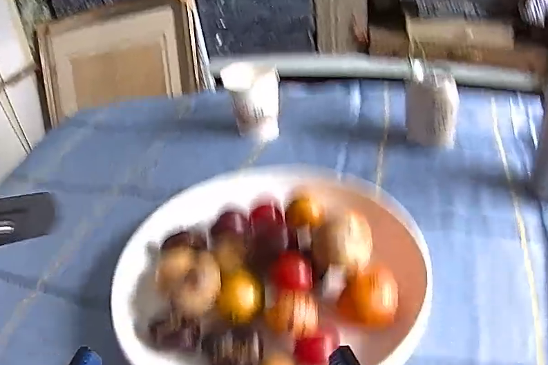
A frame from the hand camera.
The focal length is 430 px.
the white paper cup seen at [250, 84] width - 62 millimeters.
